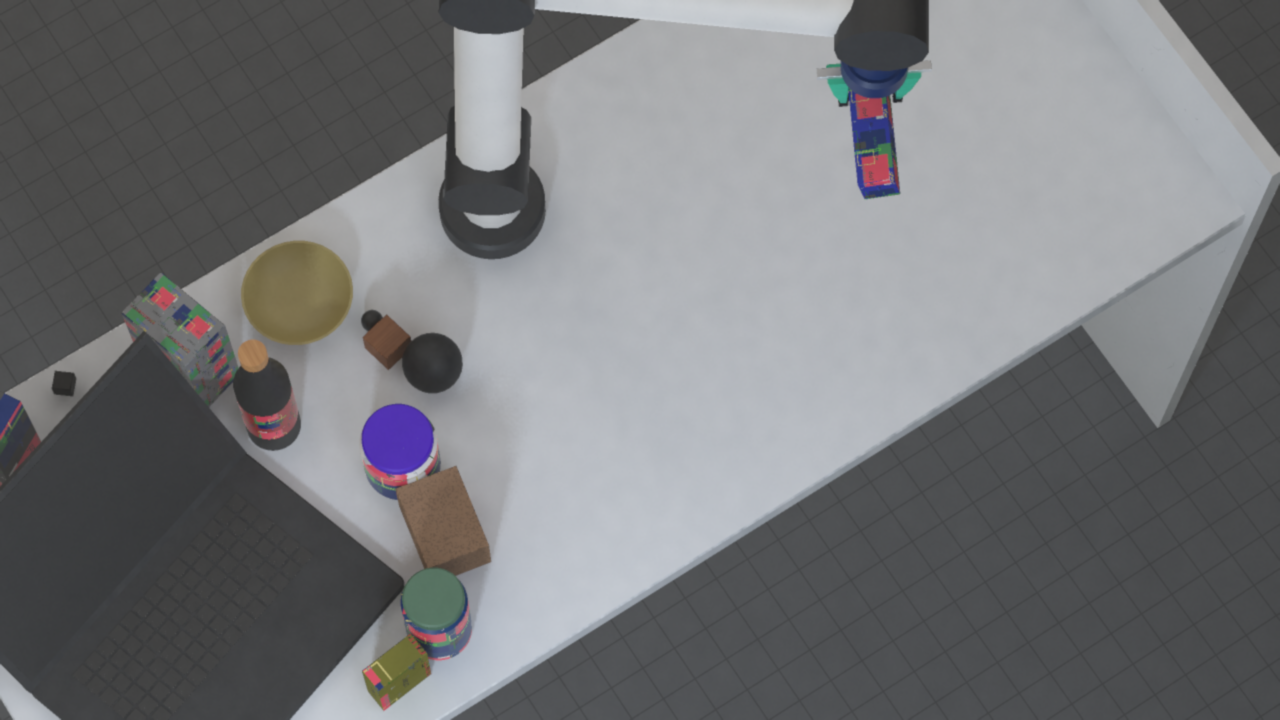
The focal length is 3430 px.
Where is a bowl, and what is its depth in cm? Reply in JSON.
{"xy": [297, 292], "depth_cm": 380.9}
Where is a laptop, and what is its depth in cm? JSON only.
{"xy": [171, 564], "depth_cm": 369.4}
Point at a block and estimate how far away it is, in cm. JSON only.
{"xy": [386, 342], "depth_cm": 375.4}
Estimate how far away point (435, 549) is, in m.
3.646
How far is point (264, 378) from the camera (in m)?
3.580
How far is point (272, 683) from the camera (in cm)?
364.9
